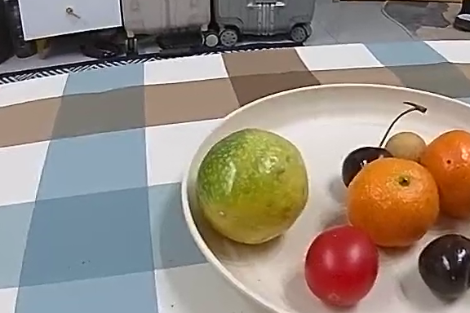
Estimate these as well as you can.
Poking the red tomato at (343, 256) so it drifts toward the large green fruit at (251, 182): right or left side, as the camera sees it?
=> right
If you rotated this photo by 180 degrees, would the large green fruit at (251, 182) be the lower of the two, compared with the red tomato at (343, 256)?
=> yes
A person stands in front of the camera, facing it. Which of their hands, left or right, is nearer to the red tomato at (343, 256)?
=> left
